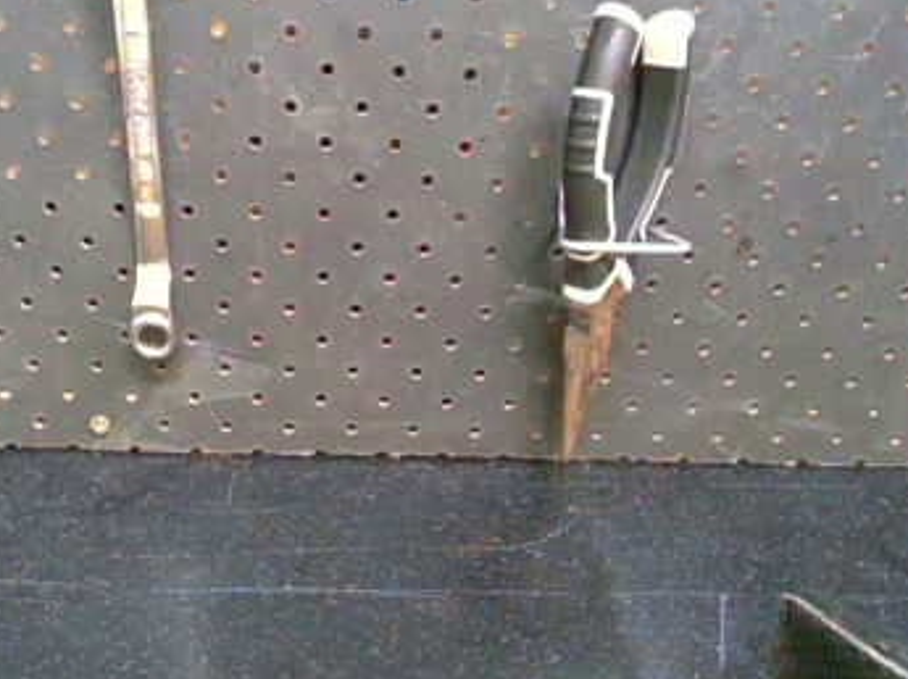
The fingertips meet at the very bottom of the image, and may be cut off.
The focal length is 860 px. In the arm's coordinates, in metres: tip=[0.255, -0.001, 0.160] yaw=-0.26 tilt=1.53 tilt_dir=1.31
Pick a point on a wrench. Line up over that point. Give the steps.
Wrench: pixel (135, 114)
Spot straight below the gripper: below the picture
Gap right in the picture ~ -0.085 m
Gap up in the picture ~ 0.228 m
Picture right, in the arm's axes = (cos(yaw), sin(yaw)) = (cos(-0.26), sin(-0.26)) = (0.966, -0.257)
Picture up, in the arm's axes = (-sin(yaw), cos(yaw)) = (0.257, 0.966)
Move = gap right * picture right + gap up * picture up = -0.085 * (0.966, -0.257) + 0.228 * (0.257, 0.966) = (-0.024, 0.242) m
Target = tip + move = (0.255, -0.001) + (-0.024, 0.242) = (0.231, 0.241) m
Length of the move = sqrt((-0.024)**2 + 0.242**2) = 0.243 m
Already lined up (within 0.02 m)? 0.243 >= 0.02, so no
